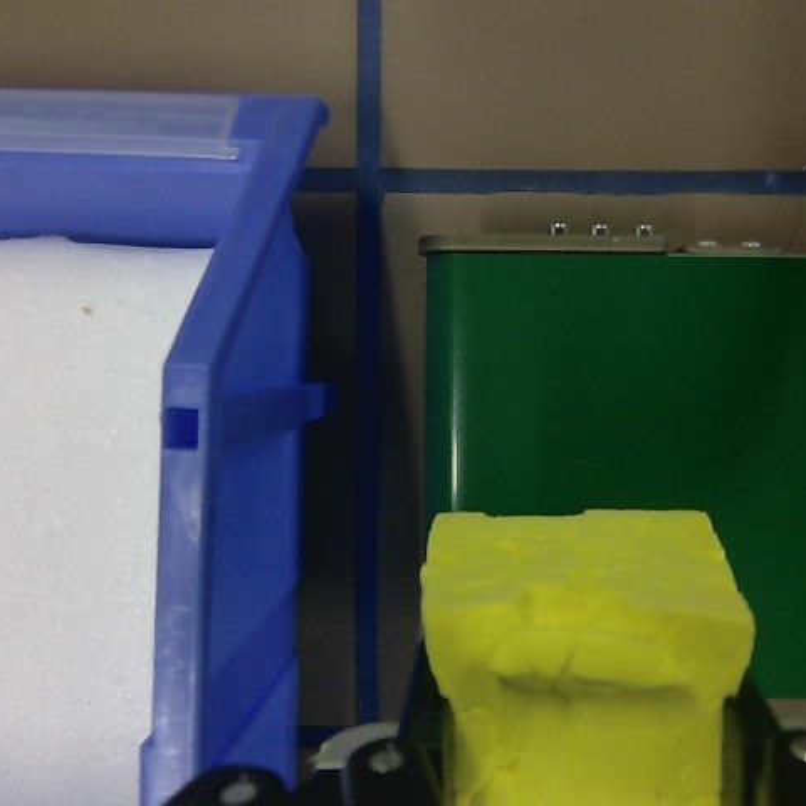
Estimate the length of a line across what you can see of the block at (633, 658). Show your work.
Physical span ≈ 5.3 cm
Edges: (429, 658), (751, 658)
Apparent span = 751 − 429 = 322 px
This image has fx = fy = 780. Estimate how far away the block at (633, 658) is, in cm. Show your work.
Distance from the camera = focal length × physical span ÷ apparent span = 780 × 5.3 ÷ 322 = 12.8 cm
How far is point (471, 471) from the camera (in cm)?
24.2
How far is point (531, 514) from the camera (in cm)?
24.2
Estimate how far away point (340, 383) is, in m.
0.311
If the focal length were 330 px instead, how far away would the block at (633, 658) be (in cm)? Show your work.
Distance from the camera = focal length × physical span ÷ apparent span = 330 × 5.3 ÷ 322 = 5.4 cm
